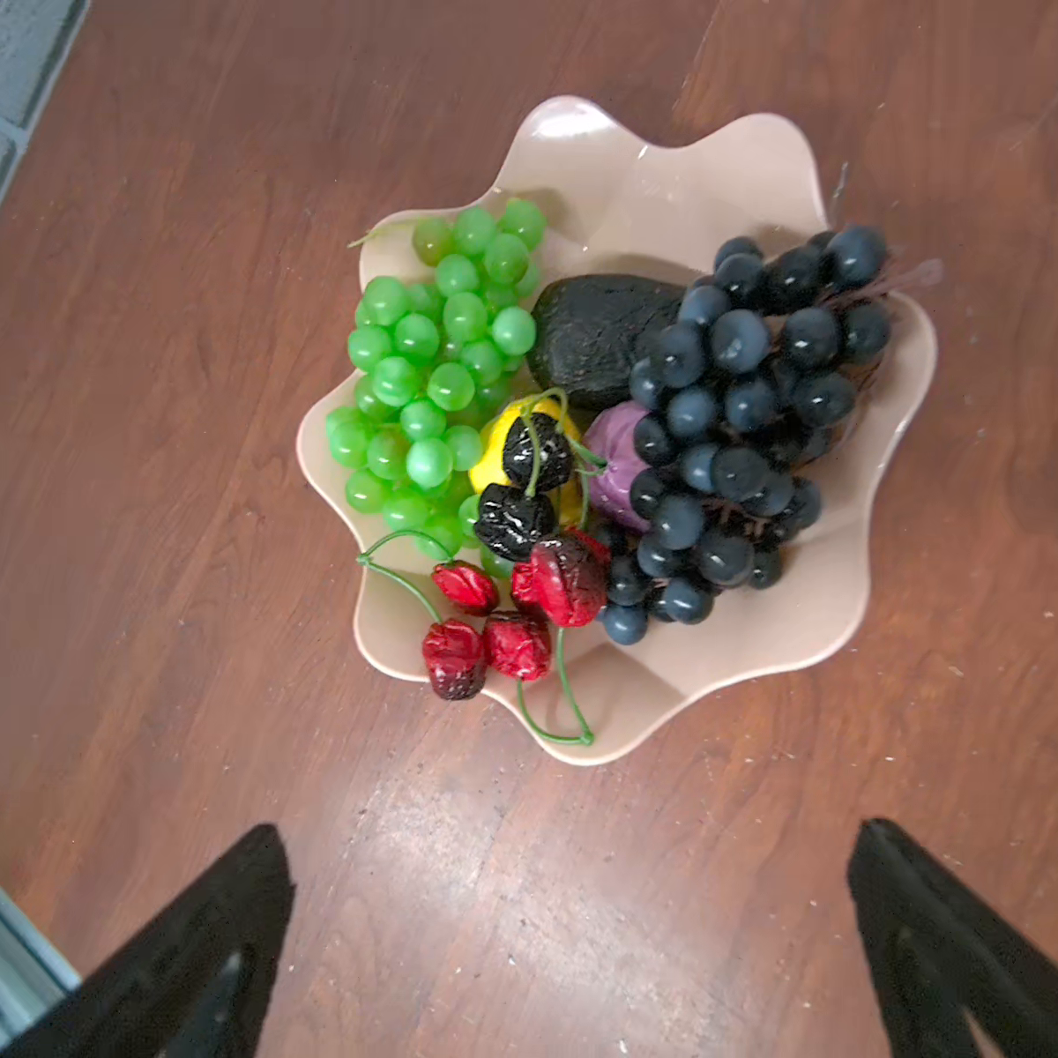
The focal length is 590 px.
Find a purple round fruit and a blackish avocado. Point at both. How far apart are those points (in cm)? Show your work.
Purple round fruit: at (613, 468), depth ≈ 23.5 cm
Blackish avocado: at (599, 324), depth ≈ 24.5 cm
Difference across the image ≈ 5.7 cm
Depth difference = 24.5 − 23.5 = 1.0 cm
Distance = √(difference across the image² + depth difference²) = √(5.7² + 1.0²) = 5.8 cm
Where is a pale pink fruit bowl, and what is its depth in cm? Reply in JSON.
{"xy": [764, 659], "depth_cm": 21.0}
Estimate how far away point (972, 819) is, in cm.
23.5
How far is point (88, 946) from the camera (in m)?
0.349
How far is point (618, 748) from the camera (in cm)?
21.0
